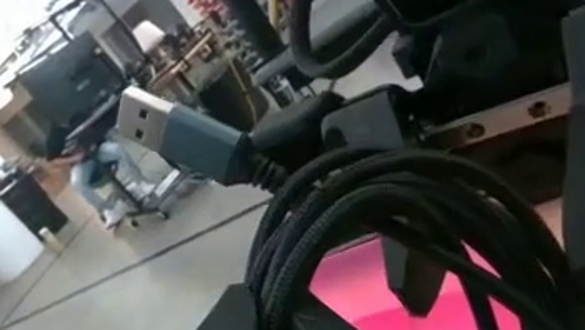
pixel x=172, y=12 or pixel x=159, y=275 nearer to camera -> Pixel x=159, y=275
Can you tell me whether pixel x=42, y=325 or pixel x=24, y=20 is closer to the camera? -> Pixel x=42, y=325
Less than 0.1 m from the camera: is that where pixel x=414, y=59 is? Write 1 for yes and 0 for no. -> 0
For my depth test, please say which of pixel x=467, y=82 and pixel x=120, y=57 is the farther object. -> Pixel x=120, y=57
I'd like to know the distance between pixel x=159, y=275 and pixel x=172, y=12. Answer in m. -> About 2.47 m
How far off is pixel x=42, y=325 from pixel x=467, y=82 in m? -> About 4.22 m
